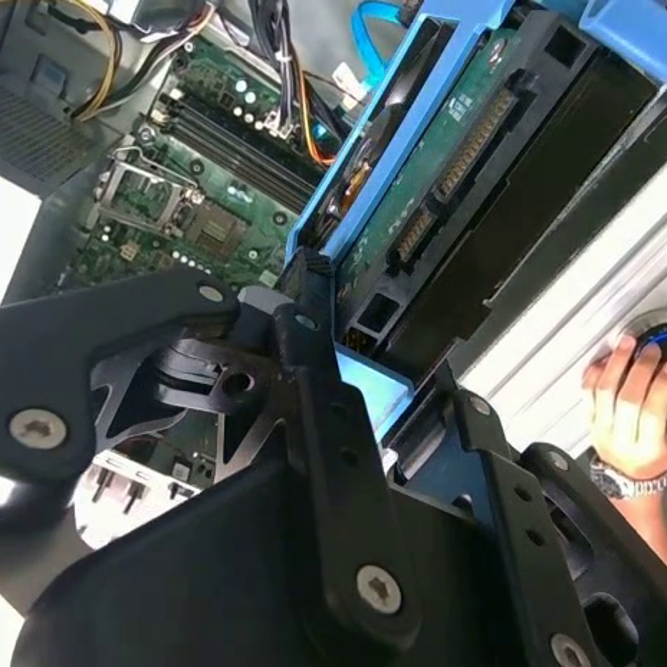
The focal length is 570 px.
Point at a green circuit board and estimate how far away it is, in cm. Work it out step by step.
Position in the image: (472, 92)
Edge pixels: (339, 300), (510, 31)
Size in the image = sqrt((510 - 339)^2 + (300 - 31)^2) = 319 px
Physical size: about 6.8 cm
Depth = focal length * physical size / size in the image = 570 * 6.8 / 319 = 12.2 cm
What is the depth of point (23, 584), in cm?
6.0
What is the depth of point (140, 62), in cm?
40.2
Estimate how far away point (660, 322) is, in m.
0.51
